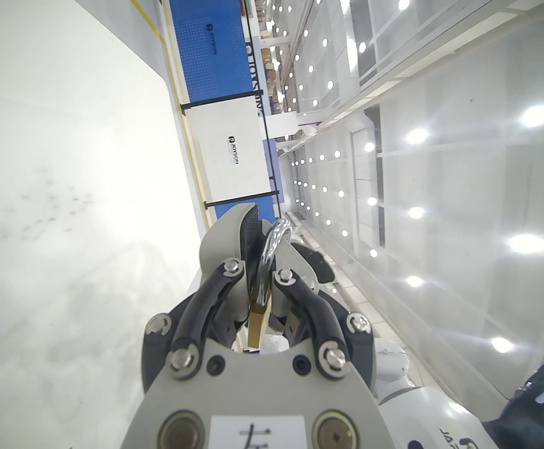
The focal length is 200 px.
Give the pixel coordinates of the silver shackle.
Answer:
(276, 238)

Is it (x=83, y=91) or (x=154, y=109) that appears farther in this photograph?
(x=154, y=109)

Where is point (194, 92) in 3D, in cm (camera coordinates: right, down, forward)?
(-94.7, -179.5, 267.6)

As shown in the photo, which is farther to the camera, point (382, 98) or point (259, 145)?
point (382, 98)

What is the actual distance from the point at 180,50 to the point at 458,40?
558.8cm

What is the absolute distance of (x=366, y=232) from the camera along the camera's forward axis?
25.896 ft

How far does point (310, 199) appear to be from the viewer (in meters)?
10.029

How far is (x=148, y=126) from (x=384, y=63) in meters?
7.977

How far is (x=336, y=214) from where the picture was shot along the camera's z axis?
9.032 metres

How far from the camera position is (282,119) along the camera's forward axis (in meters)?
7.635

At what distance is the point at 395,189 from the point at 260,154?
5701 millimetres

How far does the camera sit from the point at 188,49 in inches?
98.40

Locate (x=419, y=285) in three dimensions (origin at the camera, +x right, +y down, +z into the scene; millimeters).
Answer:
(4987, 1972, 6340)

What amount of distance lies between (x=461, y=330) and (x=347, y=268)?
13.412 feet

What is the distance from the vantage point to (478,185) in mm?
4430

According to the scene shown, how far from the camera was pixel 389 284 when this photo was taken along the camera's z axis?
7.347 meters

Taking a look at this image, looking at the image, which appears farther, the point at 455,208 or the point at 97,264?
the point at 455,208

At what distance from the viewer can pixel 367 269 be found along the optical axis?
815.0 centimetres
